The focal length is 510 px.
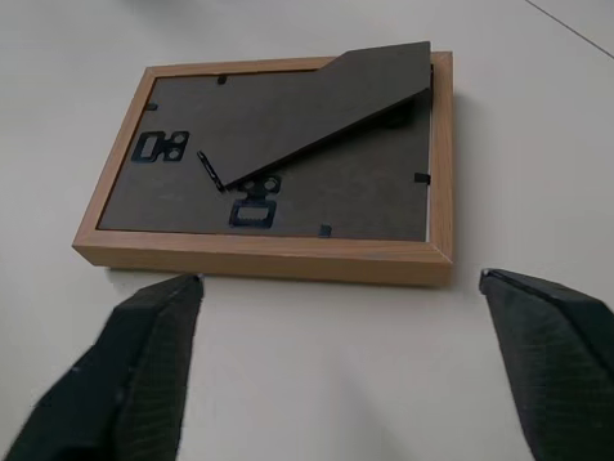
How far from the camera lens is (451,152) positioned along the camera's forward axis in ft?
0.676

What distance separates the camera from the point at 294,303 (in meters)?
0.209

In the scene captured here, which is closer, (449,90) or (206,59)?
(449,90)

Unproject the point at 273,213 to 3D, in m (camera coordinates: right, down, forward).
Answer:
(-0.014, -0.007, 0.209)

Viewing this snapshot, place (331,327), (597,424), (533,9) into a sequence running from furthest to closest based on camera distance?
(533,9) → (331,327) → (597,424)

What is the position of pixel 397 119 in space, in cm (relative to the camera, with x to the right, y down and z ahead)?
(3.8, -4.7, 21.9)

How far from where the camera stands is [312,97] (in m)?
0.234

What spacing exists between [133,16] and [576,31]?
0.279m

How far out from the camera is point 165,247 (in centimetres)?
21.0

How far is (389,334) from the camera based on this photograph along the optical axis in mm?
194

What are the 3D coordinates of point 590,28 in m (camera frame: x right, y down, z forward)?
(0.145, -0.103, 0.265)

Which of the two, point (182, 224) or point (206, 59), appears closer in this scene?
point (182, 224)

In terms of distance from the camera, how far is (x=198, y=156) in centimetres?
23.1

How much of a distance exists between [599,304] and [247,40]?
284 millimetres

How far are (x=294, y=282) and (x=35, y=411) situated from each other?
0.157 m

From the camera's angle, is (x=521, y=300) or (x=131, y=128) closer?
(x=521, y=300)

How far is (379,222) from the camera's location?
0.196 metres

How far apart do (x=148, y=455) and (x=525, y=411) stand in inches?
2.40

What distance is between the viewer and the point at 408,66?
0.737ft

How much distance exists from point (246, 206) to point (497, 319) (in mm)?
132

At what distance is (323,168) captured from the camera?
21.5 centimetres

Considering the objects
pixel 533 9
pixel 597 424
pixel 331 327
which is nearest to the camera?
pixel 597 424
